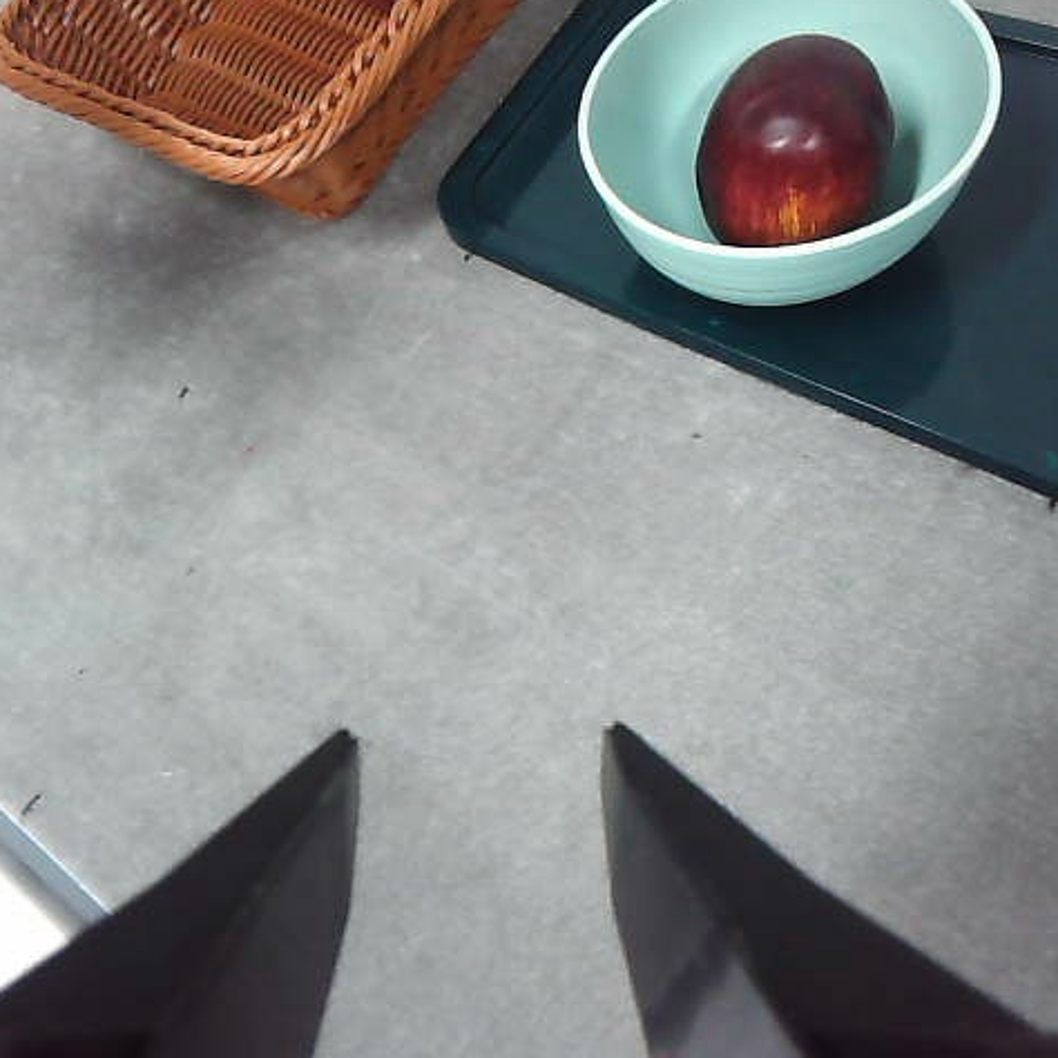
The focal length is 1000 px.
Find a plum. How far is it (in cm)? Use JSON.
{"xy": [797, 141], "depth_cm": 29.3}
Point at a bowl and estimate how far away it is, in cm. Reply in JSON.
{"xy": [637, 108], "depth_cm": 34.0}
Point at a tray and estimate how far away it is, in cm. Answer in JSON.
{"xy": [1041, 324], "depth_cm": 30.8}
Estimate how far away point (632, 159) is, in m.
0.34
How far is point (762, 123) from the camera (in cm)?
29.8
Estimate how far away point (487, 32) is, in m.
0.42
